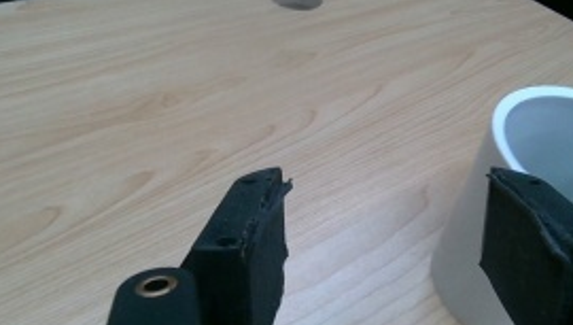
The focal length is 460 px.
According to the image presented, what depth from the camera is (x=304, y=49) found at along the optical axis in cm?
38.5

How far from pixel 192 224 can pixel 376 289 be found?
0.10 m

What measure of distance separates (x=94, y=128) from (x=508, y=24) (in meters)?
0.39

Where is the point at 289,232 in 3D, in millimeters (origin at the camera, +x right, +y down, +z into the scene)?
(2, 38, 251)

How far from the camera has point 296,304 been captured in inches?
8.69

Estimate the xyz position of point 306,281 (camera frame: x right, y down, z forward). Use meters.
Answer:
(0.011, 0.060, 0.230)

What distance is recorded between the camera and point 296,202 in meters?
0.27

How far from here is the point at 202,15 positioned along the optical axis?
414 mm

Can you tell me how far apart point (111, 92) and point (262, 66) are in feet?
0.36

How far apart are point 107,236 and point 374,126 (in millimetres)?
181

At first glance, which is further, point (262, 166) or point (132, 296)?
point (262, 166)

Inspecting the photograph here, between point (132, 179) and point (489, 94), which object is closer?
point (132, 179)

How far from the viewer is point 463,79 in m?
0.37

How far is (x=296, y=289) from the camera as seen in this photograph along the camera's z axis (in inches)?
8.91

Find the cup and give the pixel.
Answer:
(470,255)

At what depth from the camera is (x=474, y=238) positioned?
190 millimetres

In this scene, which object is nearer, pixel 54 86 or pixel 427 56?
pixel 54 86

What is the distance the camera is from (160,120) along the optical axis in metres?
0.31
